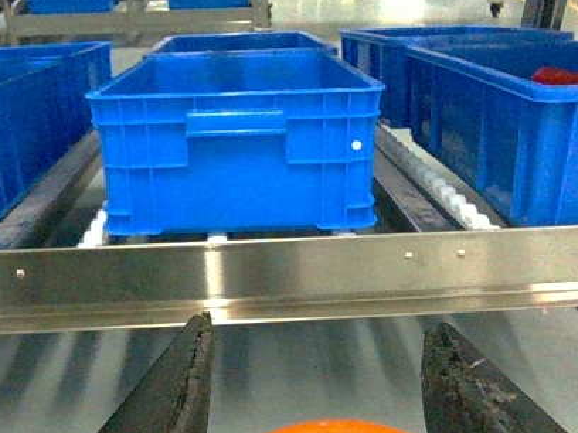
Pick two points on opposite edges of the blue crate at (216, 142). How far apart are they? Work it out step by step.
True span ≈ 29.1 cm
Endpoints: (102, 145), (372, 138)
Span in the image = √((372 − 102)² + (145 − 138)²) = 270 px
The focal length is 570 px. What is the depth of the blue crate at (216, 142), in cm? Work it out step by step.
Distance = focal length × true span ÷ span in the image = 570 × 29.1 ÷ 270 = 61.4 cm
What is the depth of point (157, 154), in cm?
61.5
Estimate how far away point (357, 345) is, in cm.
96.1
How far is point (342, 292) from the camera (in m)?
0.61
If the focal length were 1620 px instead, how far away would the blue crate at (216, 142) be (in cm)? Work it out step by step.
Distance = focal length × true span ÷ span in the image = 1620 × 29.1 ÷ 270 = 174.6 cm
